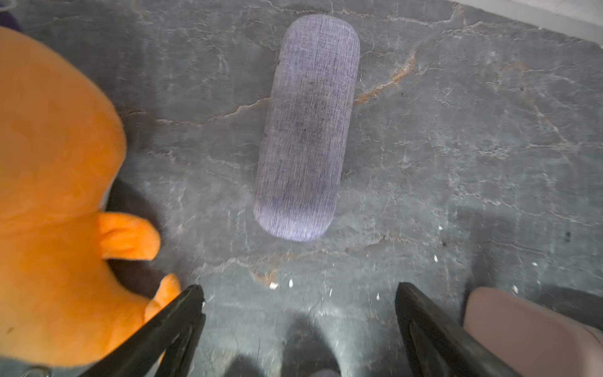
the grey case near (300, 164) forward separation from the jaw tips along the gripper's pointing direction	78 mm.
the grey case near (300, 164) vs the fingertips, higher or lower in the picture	Higher.
